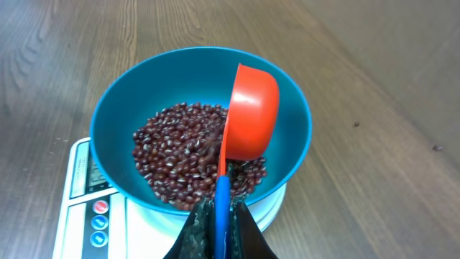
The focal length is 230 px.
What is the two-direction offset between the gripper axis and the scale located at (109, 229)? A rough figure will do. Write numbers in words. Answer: one hundred four millimetres to the left, ninety-three millimetres down
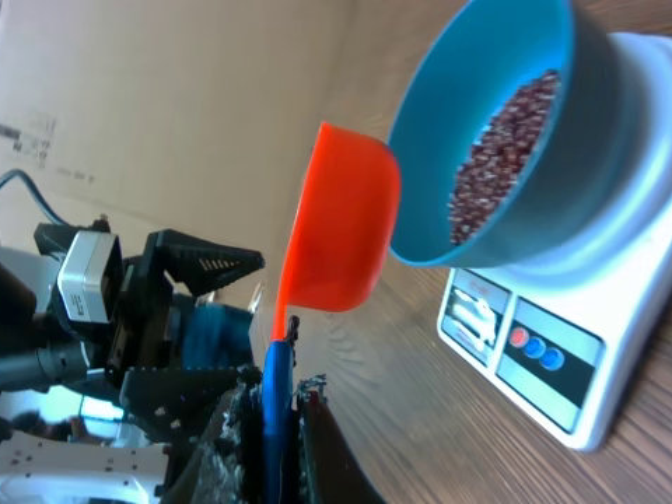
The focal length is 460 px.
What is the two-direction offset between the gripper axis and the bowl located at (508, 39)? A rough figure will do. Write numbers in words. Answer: one hundred thirty-seven millimetres to the right, seventy-three millimetres up
